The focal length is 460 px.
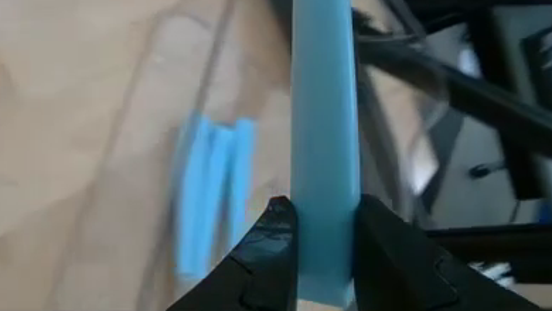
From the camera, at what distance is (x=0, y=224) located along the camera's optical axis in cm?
19.2

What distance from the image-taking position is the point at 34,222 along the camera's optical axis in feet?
0.665

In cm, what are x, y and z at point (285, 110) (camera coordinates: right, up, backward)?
(0.7, 3.4, -35.0)

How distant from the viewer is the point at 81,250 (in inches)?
8.54

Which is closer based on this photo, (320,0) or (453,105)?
(320,0)

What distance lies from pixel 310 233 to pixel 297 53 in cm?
3.8

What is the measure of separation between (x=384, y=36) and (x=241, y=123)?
0.362ft

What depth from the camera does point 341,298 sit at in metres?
0.094

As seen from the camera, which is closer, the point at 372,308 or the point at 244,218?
the point at 372,308

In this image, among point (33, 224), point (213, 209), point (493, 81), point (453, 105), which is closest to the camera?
point (33, 224)

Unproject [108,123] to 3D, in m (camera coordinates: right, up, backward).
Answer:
(-0.087, 0.017, -0.237)

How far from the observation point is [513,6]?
0.639 metres

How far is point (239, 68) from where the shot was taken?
0.319 meters

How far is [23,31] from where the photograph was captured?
0.211 metres

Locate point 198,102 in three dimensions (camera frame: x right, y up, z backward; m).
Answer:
(-0.048, 0.033, -0.285)

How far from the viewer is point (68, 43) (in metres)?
0.227

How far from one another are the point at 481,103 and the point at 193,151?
18.9 centimetres

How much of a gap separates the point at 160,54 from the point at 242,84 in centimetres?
6.8

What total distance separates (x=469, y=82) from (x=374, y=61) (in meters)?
0.064

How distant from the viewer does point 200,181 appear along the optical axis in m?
0.262

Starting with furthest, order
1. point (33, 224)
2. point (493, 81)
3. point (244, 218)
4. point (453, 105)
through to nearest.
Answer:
point (493, 81) → point (453, 105) → point (244, 218) → point (33, 224)

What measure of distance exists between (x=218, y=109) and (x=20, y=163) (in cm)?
12.7

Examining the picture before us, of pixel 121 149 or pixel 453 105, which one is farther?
pixel 453 105
